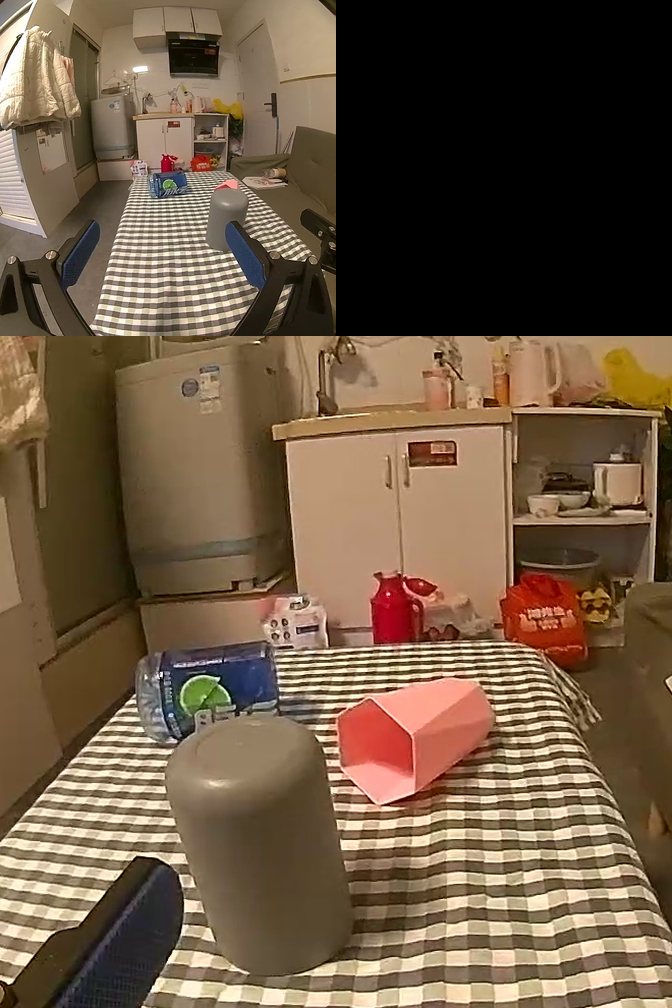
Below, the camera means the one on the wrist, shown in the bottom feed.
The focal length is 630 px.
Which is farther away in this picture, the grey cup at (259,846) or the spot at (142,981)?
The grey cup at (259,846), it's more distant.
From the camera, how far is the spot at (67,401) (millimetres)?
Close to 1700 mm.
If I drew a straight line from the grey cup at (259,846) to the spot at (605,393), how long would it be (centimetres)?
Best guess: 210.7 cm.
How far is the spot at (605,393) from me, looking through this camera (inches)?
Maybe 72.3 in.
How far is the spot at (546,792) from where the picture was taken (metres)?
About 0.365 m from the camera.
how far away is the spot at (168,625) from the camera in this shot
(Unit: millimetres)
Its depth is about 2099 mm.
